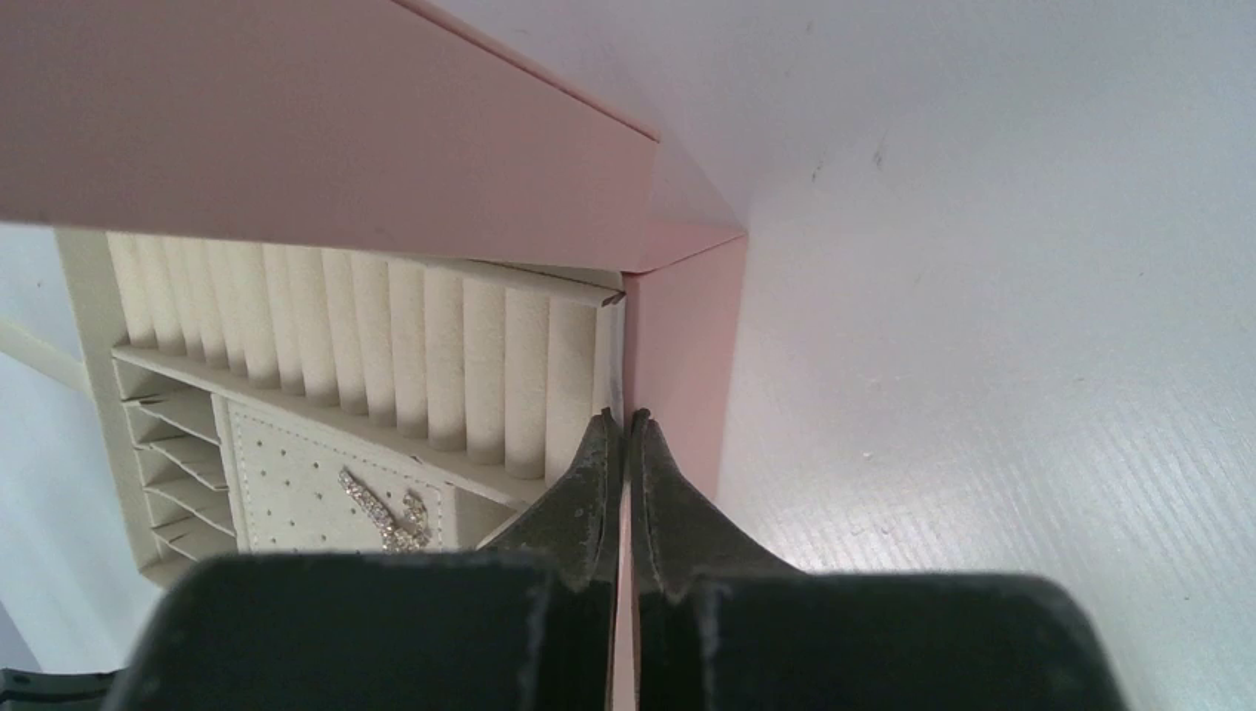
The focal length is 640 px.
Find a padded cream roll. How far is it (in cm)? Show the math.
Pixel: (442, 285)
Edge pixels: (443, 270), (446, 449)
Span in pixels = sqrt((446 - 443)^2 + (449 - 270)^2) = 179 px
Physical span ≈ 5.3 cm
Distance = focal length * physical span / span in pixels = 640 * 5.3 / 179 = 18.9 cm
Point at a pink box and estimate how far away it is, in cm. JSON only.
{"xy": [298, 122], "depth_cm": 7.5}
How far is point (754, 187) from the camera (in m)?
0.194
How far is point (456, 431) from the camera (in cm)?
18.6
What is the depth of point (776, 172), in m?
0.190
